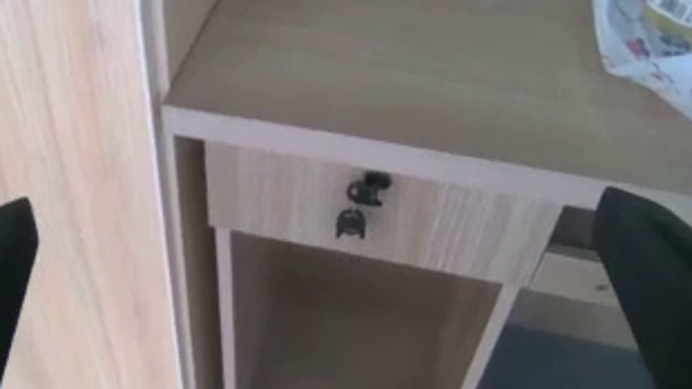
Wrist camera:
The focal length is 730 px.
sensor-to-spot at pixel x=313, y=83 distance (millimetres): 580
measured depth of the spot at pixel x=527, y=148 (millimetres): 554
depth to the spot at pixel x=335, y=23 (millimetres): 642
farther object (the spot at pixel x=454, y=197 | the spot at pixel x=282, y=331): spot at pixel x=282, y=331
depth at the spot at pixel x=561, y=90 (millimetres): 605
